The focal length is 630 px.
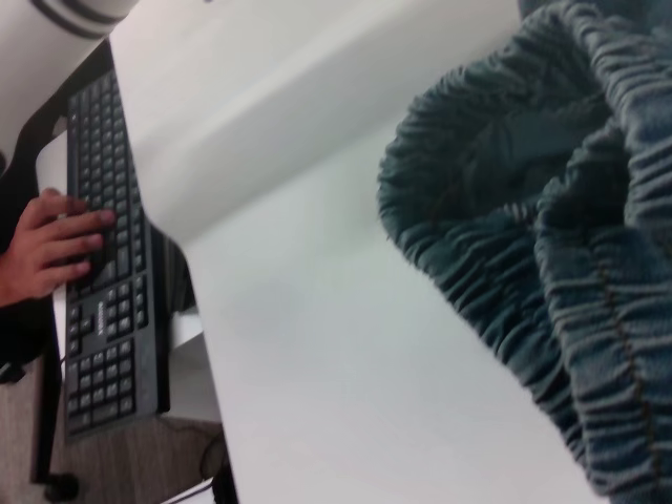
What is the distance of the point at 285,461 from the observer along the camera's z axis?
304 millimetres

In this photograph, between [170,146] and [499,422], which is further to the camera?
[170,146]

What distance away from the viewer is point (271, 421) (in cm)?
31.5

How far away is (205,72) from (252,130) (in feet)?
0.22

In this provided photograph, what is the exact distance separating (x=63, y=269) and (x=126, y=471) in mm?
1205

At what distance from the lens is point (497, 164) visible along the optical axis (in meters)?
0.28

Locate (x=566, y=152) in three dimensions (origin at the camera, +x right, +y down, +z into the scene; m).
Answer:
(0.094, -0.042, 0.268)

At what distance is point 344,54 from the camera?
35.9 cm

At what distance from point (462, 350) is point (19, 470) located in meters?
1.97

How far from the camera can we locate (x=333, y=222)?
330 millimetres

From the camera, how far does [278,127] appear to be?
36.9 cm

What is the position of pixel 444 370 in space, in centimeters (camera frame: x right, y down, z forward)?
(4.4, 5.0, 27.5)

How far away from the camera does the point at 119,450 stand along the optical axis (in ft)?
5.83

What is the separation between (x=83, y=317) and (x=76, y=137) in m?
0.25

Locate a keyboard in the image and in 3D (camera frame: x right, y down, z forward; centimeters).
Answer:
(105, 263), at (-26.4, 1.0, 71.4)

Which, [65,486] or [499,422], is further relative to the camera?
[65,486]

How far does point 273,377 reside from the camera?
321mm

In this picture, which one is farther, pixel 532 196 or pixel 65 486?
pixel 65 486
